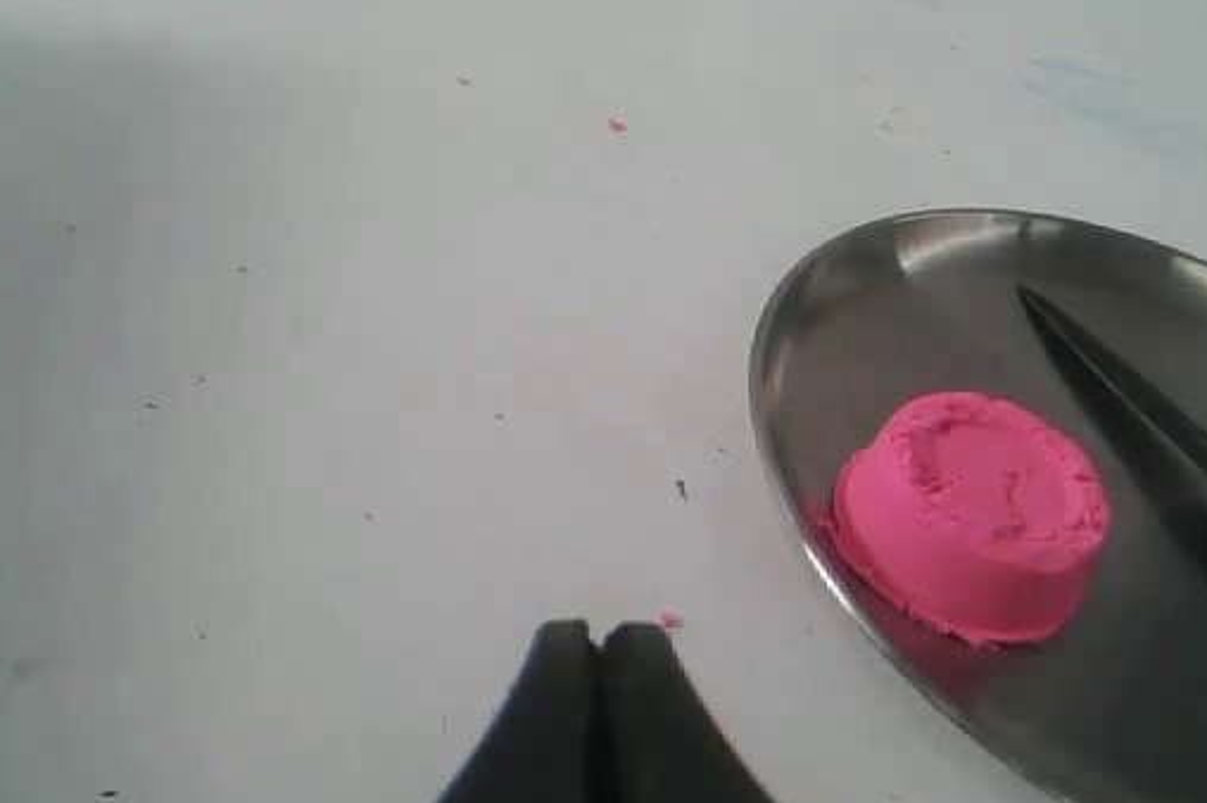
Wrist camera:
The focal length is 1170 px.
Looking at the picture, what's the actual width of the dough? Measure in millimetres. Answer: About 69 mm.
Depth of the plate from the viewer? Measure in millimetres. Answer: About 384 mm.
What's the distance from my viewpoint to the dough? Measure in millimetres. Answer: About 301 mm.
